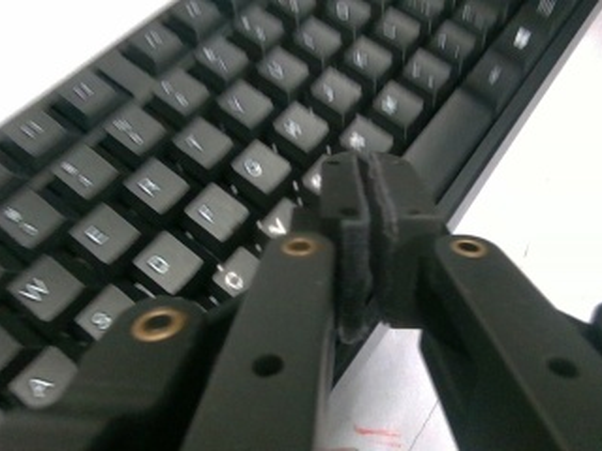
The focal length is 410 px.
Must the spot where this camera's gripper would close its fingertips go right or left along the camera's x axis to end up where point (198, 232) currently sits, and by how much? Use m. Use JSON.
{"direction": "left", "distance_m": 0.042}

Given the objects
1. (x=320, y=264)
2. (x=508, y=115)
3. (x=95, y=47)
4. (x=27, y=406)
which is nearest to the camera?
(x=320, y=264)

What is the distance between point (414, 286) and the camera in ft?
0.263

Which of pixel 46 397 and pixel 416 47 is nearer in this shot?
pixel 46 397

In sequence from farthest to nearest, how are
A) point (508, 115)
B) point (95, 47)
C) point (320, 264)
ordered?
point (95, 47) → point (508, 115) → point (320, 264)

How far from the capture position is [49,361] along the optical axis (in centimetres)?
10.2

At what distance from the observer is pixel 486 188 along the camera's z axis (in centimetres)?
14.4

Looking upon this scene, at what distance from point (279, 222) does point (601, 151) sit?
0.132m

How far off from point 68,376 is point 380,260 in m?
0.079

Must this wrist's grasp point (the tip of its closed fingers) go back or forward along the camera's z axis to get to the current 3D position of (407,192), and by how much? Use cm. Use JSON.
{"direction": "back", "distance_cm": 2.2}

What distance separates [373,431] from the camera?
0.371 feet

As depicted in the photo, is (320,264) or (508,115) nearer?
(320,264)

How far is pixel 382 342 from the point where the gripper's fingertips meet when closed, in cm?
4.5

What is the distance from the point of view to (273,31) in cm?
14.4

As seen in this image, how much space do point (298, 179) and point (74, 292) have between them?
2.66 inches

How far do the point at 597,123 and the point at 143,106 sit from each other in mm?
172

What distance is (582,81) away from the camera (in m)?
0.164

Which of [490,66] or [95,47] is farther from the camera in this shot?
[95,47]

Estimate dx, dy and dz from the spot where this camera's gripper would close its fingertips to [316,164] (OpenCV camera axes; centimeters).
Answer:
(-0.8, -1.4, 1.9)

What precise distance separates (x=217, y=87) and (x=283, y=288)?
95 mm

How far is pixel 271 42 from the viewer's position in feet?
0.469

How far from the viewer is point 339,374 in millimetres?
99

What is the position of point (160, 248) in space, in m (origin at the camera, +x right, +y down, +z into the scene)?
(-0.037, 0.006, 0.113)

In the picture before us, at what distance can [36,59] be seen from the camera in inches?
6.54

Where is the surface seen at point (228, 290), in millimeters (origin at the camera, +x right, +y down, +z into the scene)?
(-19, 17, 109)

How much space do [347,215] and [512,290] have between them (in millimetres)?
33

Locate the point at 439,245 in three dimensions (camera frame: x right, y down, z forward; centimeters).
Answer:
(2.6, 0.4, 7.4)
